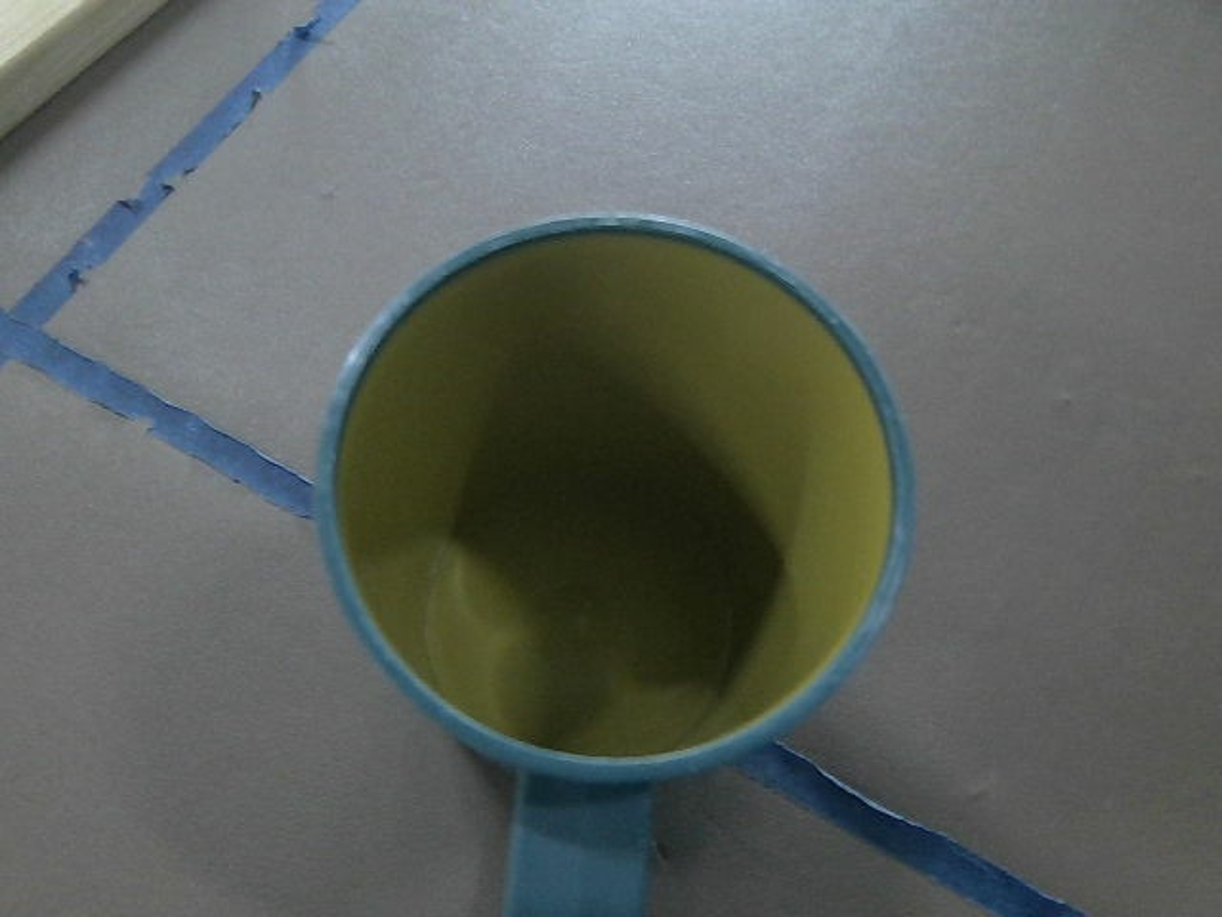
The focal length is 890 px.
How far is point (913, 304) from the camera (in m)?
0.26
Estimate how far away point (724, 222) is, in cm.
26.2
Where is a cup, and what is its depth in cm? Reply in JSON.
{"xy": [613, 495], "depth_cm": 21.2}
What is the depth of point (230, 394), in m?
0.23
